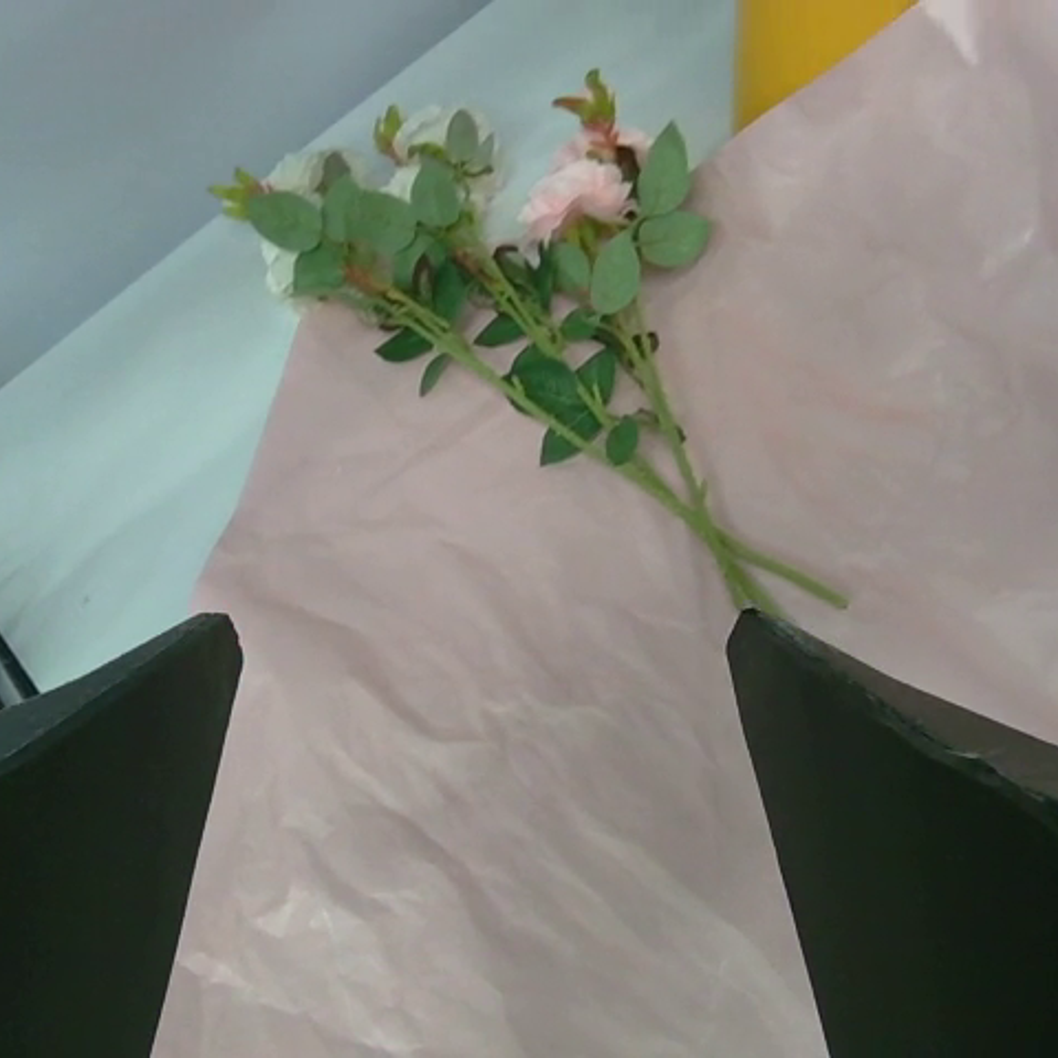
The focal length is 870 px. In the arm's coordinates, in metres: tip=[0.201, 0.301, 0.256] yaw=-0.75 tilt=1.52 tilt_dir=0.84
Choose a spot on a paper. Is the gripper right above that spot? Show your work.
Paper: at (486, 843)
Where the gripper would land: (650, 925)
Offset right in the picture ≈ -0.066 m
Offset up in the picture ≈ 0.036 m
Picture right, in the arm's axes = (cos(yaw), sin(yaw)) = (cos(-0.75), sin(-0.75)) = (0.732, -0.682)
Picture up, in the arm's axes = (-sin(yaw), cos(yaw)) = (0.682, 0.732)
Move = offset right · picture right + offset up · picture up = -0.066 · (0.732, -0.682) + 0.036 · (0.682, 0.732) = (-0.024, 0.071) m
New position = tip + move = (0.201, 0.301) + (-0.024, 0.071) = (0.177, 0.372) m
Distance to move = √((-0.024)² + 0.071²) = 0.075 m
Lined up (within 0.02 m)? 0.075 ≥ 0.02, so no
